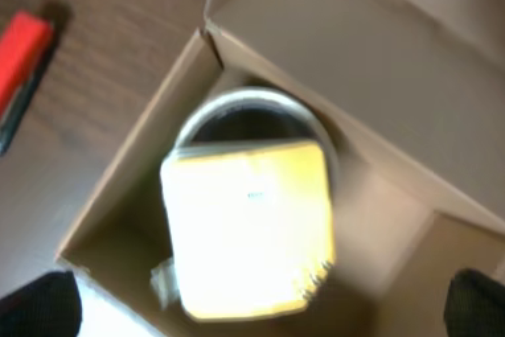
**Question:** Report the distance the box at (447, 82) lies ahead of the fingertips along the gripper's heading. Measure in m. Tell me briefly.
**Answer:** The approach depth from the fingertips to the box at (447, 82) is about 0.178 metres.

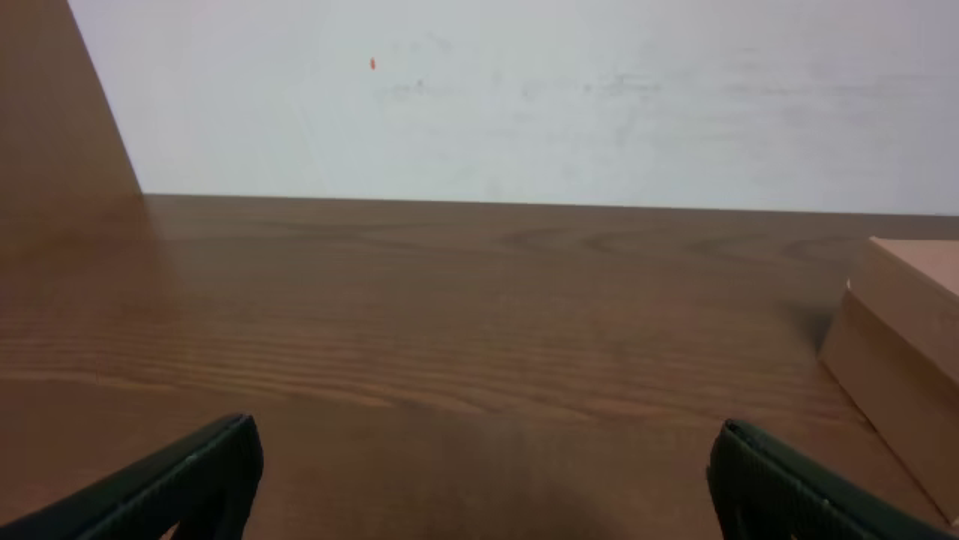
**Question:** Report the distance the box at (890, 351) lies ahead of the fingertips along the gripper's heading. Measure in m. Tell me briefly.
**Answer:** The approach depth from the fingertips to the box at (890, 351) is about 0.170 metres.

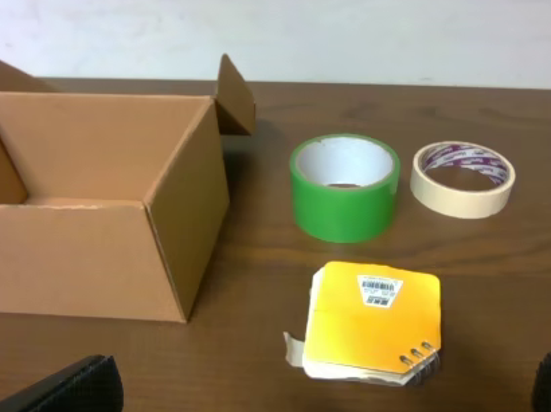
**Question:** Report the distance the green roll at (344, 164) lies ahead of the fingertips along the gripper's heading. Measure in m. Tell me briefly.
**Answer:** The approach depth from the fingertips to the green roll at (344, 164) is about 0.315 metres.

